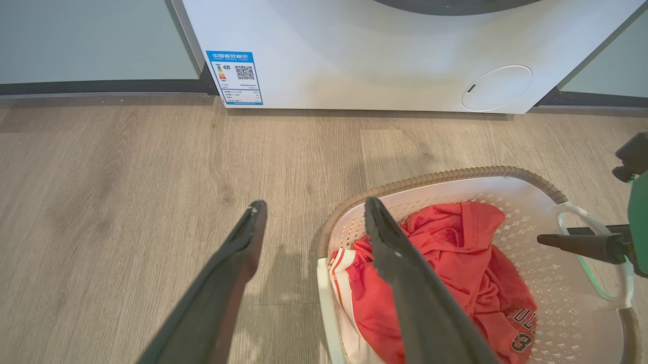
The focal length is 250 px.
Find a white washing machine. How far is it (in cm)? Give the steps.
Position in the image: (379, 55)
Edges: (196, 57), (588, 57)
Span in pixels = 588 - 196 = 392 px
Actual span ≈ 60.5 cm
Depth = focal length × actual span / span in pixels = 250 × 60.5 / 392 = 38.6 cm
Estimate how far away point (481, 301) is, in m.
0.310
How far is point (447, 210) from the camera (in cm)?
32.1
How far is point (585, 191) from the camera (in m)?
0.456
